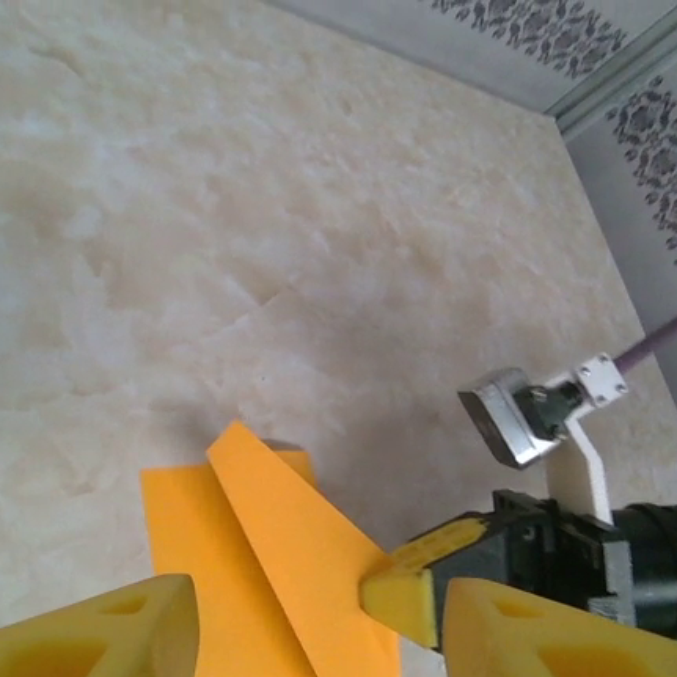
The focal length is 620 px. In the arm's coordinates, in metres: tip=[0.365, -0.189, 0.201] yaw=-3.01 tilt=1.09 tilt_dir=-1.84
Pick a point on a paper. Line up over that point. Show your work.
Paper: at (297, 668)
Where the gripper would land: (16, 667)
Offset right in the picture ≈ 0.121 m
Offset up in the picture ≈ 0.004 m
Picture right, in the arm's axes = (cos(yaw), sin(yaw)) = (cos(-3.01), sin(-3.01)) = (-0.991, -0.131)
Picture up, in the arm's axes = (-sin(yaw), cos(yaw)) = (0.131, -0.991)
Move = offset right × picture right + offset up × picture up = 0.121 × (-0.991, -0.131) + 0.004 × (0.131, -0.991) = (-0.119, -0.020) m
Goal = tip + move = (0.365, -0.189) + (-0.119, -0.020) = (0.246, -0.209) m
Length of the move = √((-0.119)² + (-0.020)²) = 0.121 m
Already lined up (within 0.02 m)? 0.121 ≥ 0.02, so no
